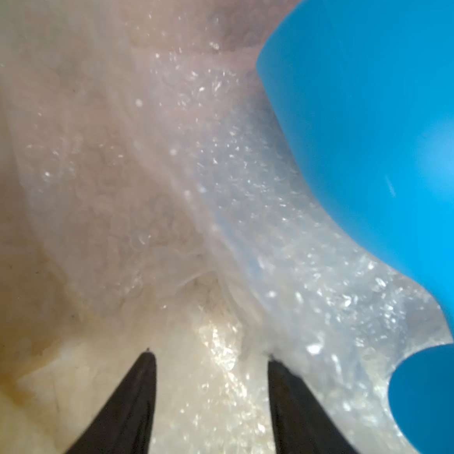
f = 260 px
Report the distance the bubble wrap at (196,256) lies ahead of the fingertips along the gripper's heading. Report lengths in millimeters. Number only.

49

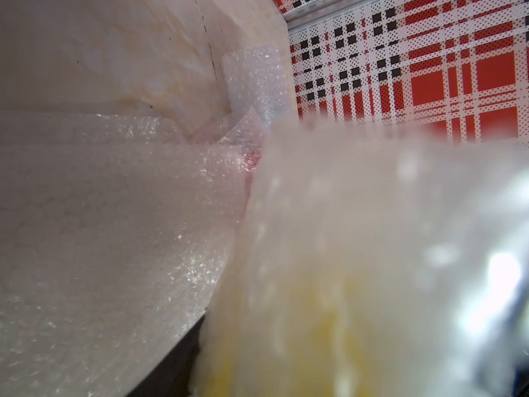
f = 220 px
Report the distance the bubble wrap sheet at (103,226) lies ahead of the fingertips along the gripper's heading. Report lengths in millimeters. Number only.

67

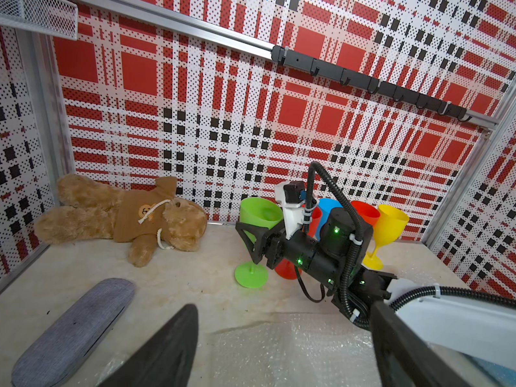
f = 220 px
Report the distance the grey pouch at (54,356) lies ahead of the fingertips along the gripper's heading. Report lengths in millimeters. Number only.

98

